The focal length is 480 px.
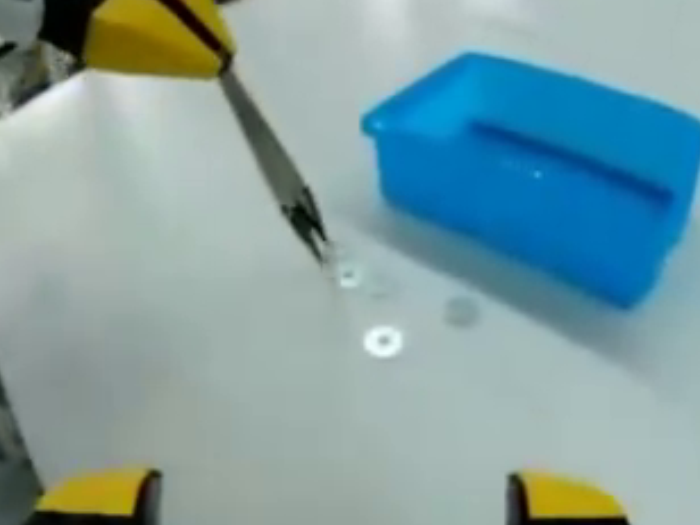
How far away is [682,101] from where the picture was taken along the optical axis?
33.3 centimetres

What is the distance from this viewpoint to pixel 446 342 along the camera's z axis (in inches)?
8.17

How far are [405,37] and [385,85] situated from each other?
13.0 centimetres

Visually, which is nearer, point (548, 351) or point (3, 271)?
point (548, 351)

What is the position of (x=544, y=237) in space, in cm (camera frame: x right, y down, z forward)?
(9.1, -1.1, 21.2)

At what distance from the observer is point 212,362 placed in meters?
0.216

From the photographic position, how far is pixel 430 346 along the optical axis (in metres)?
0.207

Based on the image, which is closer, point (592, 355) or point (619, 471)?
point (619, 471)

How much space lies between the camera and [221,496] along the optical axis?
16.8cm

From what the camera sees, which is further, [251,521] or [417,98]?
[417,98]

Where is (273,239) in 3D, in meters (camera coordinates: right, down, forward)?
(-0.043, -0.013, 0.272)

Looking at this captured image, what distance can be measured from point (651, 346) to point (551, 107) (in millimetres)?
165

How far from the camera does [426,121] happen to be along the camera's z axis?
0.940ft

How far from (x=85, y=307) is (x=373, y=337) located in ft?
0.557

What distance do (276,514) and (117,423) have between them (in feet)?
0.291

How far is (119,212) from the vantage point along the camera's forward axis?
31.6 centimetres

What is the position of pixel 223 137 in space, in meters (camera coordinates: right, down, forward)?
(-0.102, -0.101, 0.371)

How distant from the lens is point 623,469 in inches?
5.95

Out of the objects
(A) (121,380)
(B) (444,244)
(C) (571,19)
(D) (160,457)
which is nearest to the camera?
(D) (160,457)

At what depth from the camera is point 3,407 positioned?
0.782 feet

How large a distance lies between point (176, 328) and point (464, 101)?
9.22 inches

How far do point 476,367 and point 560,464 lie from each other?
0.184 feet

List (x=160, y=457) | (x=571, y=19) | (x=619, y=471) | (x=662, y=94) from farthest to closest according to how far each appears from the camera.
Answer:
1. (x=571, y=19)
2. (x=662, y=94)
3. (x=160, y=457)
4. (x=619, y=471)
